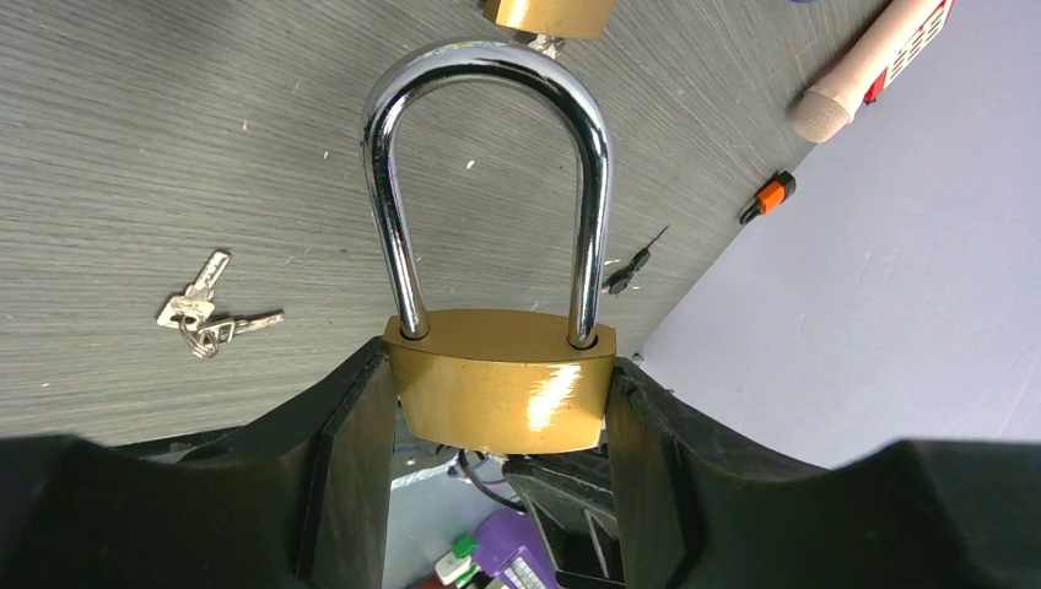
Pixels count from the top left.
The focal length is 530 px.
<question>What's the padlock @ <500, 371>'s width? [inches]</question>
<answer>1.9in</answer>
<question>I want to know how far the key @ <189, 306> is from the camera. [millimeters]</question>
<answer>221mm</answer>
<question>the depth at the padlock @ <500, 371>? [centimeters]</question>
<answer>12.2cm</answer>
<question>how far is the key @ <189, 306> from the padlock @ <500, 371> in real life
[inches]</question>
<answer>6.6in</answer>
